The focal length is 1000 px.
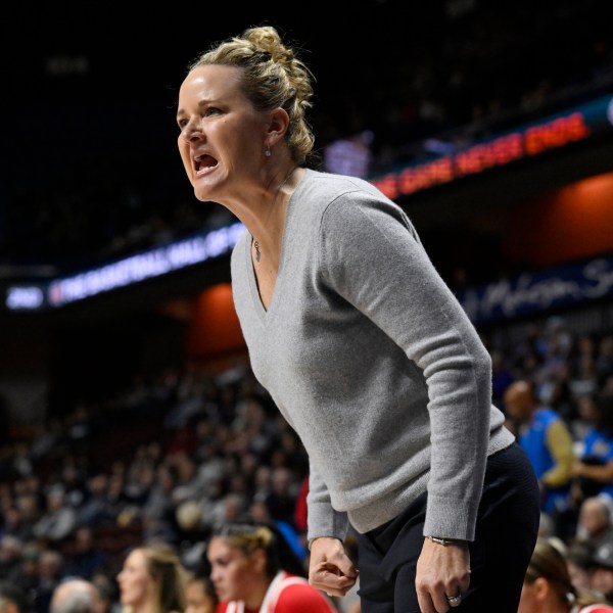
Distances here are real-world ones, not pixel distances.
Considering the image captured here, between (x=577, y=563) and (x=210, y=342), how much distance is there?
15.8 m

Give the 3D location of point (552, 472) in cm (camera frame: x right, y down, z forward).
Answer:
(138, 93, 559)

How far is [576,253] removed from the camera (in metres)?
14.5

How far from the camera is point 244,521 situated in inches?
132

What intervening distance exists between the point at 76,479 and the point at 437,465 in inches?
507

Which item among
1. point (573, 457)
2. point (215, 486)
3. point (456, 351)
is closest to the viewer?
point (456, 351)

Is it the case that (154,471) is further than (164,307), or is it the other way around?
(164,307)

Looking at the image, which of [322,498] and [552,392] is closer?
[322,498]

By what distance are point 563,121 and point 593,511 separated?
6894 mm

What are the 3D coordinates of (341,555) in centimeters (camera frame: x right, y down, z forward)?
(6, 43, 171)

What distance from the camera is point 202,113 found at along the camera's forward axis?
5.34 ft

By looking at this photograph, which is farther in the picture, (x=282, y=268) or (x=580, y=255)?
(x=580, y=255)

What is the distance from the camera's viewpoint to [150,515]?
34.5 ft

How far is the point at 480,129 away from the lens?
1174cm

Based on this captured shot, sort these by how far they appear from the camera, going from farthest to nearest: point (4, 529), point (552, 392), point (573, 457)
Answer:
point (4, 529) → point (552, 392) → point (573, 457)

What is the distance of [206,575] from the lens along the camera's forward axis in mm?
3900

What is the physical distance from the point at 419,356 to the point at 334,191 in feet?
0.95

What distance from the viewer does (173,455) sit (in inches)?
501

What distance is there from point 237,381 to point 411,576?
12.9m

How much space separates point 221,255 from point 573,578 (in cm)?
1120

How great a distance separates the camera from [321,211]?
151 cm

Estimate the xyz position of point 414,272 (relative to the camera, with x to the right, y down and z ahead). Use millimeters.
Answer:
(157, -50, 1446)

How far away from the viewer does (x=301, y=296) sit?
1529 mm
